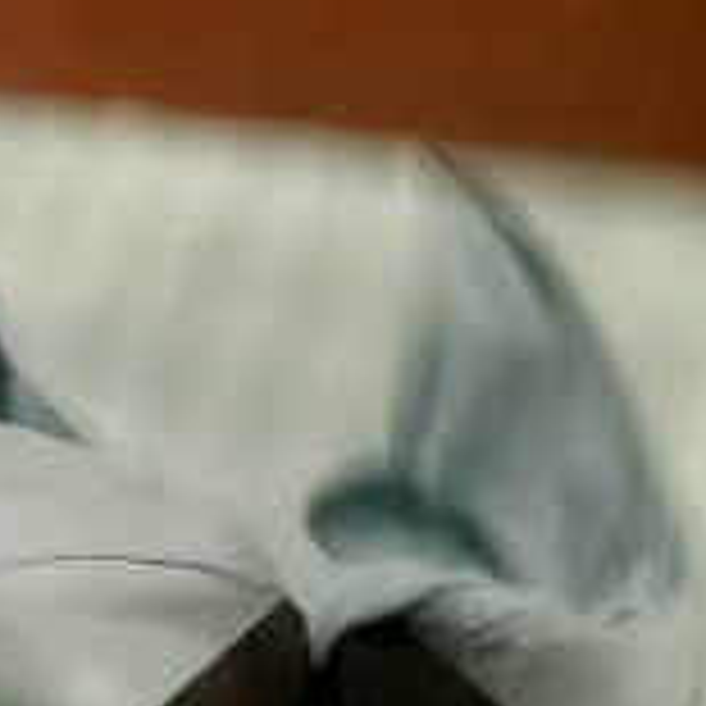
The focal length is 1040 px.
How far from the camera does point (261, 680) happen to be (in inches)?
5.78

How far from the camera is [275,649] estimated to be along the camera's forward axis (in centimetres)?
16.0

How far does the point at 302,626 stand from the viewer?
174 mm

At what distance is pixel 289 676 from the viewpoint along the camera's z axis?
0.151 meters

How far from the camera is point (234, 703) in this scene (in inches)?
5.42
